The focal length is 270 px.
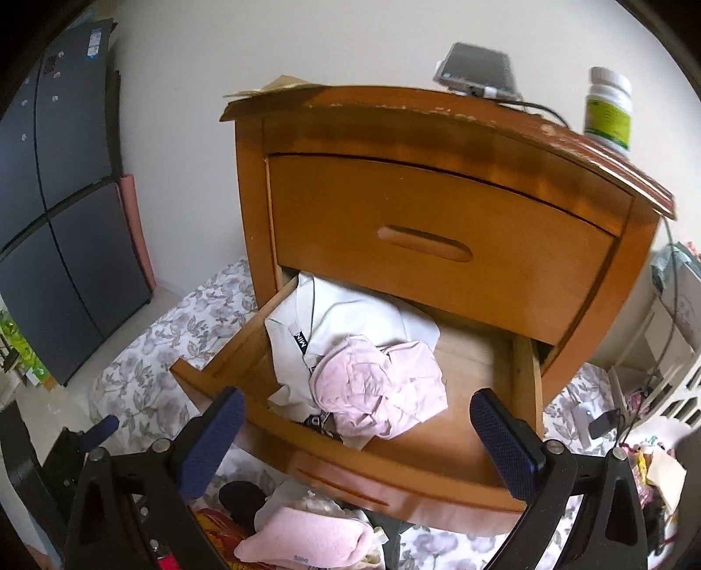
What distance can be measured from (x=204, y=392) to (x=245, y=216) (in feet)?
0.742

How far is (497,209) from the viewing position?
20.6 cm

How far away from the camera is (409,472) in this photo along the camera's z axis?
0.160m

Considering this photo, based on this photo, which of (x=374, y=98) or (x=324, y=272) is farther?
(x=324, y=272)

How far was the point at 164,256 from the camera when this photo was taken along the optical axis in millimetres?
1240

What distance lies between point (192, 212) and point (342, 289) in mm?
972

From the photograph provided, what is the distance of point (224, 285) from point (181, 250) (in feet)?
2.074

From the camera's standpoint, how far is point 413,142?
199 millimetres

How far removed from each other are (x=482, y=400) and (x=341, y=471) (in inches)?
4.91

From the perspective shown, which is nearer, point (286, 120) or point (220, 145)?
point (286, 120)

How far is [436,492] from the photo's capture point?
0.148 meters

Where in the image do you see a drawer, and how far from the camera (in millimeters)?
(454, 432), 281 millimeters

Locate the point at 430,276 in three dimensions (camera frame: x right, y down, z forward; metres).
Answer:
(0.081, -0.034, 0.277)

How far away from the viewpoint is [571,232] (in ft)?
0.596

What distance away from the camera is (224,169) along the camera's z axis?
30.09 inches

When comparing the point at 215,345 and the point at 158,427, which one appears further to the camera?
the point at 215,345

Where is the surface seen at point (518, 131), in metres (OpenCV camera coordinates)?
(0.120, -0.129, 0.137)

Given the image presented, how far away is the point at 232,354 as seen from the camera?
0.927 ft

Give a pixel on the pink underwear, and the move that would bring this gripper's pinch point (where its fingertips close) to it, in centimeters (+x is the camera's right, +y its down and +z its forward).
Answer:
[380, 390], offset (2.7, 5.1, 14.9)
